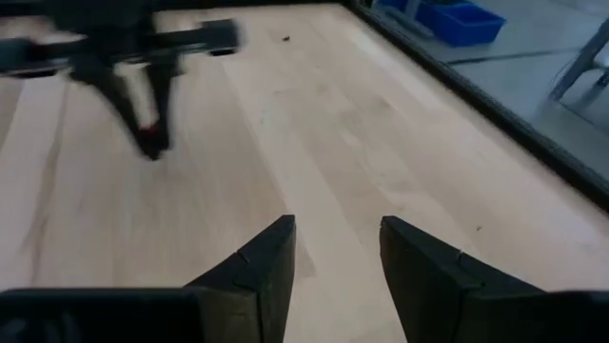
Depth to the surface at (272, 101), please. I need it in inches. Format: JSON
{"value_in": 15.2}
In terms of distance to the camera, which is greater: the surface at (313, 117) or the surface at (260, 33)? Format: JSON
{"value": "surface at (260, 33)"}
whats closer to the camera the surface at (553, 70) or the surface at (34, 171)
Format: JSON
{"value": "surface at (34, 171)"}
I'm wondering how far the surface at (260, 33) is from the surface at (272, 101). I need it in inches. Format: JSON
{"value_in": 7.9}
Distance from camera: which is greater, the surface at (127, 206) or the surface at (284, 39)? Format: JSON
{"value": "surface at (284, 39)"}
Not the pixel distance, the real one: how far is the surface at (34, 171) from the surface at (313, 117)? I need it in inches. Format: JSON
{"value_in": 10.9}
